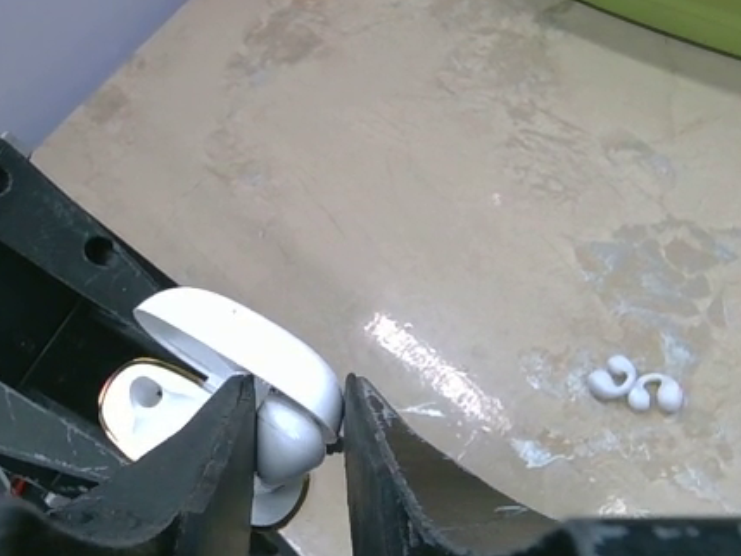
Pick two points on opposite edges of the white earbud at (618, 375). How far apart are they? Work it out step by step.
True span ≈ 2.8 cm
Edges: (594, 396), (633, 364)
Span in the image = √((633 - 594)² + (396 - 364)²) = 50 px
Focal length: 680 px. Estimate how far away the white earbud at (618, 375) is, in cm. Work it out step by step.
Distance from the camera = focal length × true span / span in the image = 680 × 2.8 / 50 = 38.1 cm
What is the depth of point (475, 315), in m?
0.446
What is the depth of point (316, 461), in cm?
14.7
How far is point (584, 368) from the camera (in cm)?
40.7
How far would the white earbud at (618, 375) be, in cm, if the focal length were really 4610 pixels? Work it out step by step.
Distance from the camera = focal length × true span / span in the image = 4610 × 2.8 / 50 = 258.2 cm
